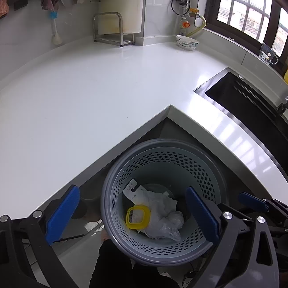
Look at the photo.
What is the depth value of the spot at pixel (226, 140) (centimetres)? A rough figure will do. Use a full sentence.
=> Looking through the camera, the spot at pixel (226, 140) is about 23 centimetres away.
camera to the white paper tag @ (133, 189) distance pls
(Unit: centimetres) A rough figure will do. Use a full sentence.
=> Looking through the camera, the white paper tag @ (133, 189) is about 37 centimetres away.
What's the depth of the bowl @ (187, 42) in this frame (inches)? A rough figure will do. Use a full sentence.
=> The bowl @ (187, 42) has a depth from the camera of 19 inches.
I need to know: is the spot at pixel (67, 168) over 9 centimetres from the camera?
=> yes
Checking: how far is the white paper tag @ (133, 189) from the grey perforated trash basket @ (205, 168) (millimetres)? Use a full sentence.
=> The white paper tag @ (133, 189) and the grey perforated trash basket @ (205, 168) are 206 millimetres apart.
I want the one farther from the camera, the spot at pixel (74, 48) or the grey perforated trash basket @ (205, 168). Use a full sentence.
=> Given the spot at pixel (74, 48) and the grey perforated trash basket @ (205, 168), the farther one from the lens is the spot at pixel (74, 48).
